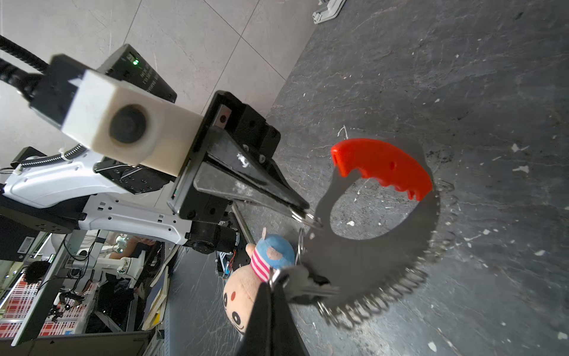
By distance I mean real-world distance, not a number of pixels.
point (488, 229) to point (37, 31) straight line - 929 millimetres
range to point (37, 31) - 482 millimetres
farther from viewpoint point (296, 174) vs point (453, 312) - Point (296, 174)
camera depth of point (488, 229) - 216 millimetres
